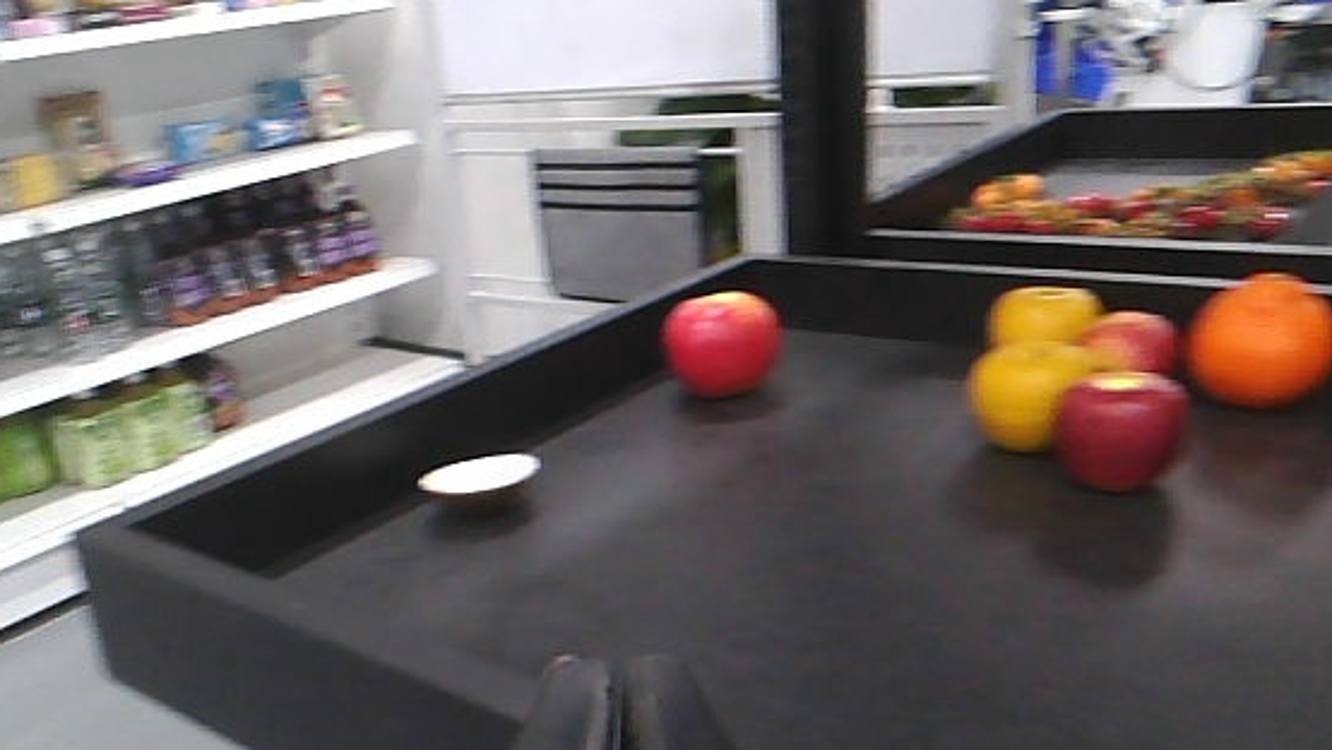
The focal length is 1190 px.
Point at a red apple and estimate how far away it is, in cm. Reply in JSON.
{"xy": [1119, 429], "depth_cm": 74.1}
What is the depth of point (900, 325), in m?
1.119
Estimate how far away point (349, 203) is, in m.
2.902
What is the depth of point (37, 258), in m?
2.480
